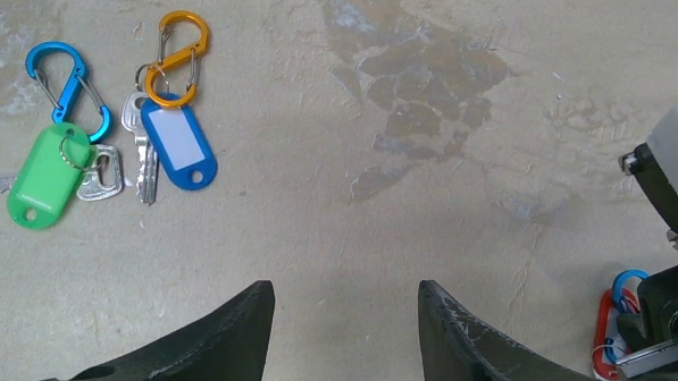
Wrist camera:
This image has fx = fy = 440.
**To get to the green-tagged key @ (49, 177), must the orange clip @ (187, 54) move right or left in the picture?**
Left.

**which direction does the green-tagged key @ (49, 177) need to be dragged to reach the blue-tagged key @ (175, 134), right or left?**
Right.

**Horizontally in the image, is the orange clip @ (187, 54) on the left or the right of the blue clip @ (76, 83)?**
Right.

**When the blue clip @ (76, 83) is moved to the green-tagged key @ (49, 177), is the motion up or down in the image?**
Down.

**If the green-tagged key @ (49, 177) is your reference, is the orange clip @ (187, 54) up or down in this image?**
Up.

